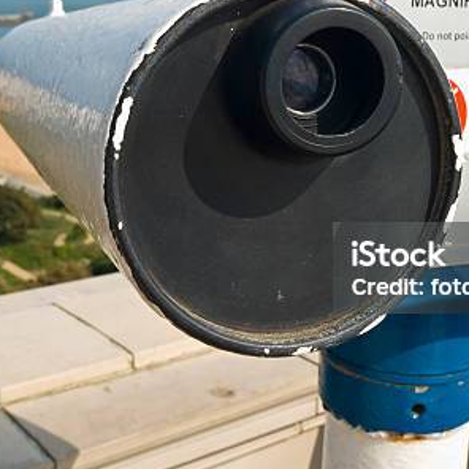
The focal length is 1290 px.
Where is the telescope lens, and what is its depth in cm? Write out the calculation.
Position in the image: (308, 80)
Opposite edges: (305, 114), (311, 45)
Size in the image = √((311 − 305)² + (114 − 45)²) = 69 px
Real size ≈ 3.6 cm
Distance = focal length × real size ÷ size in the image = 1290 × 3.6 ÷ 69 = 67.3 cm
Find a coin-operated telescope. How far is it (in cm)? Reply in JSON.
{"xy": [236, 141], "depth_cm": 65.4}
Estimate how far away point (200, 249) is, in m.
0.654
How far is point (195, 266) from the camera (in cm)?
65.3
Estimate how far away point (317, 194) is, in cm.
67.6
